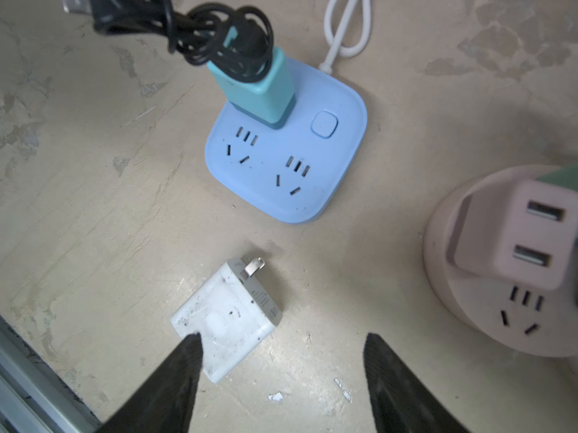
the blue power strip at pixel (283,167) vert. offset from the gripper's centerline, wrist cam: 4.0 cm up
gripper advance to level with the round pink power strip at pixel (533,319): 3.6 cm
wrist cam up-down from the tool axis to the teal plug at pixel (266,100): 8.1 cm up
fingertips to the white plug at pixel (232,311): 7.7 cm
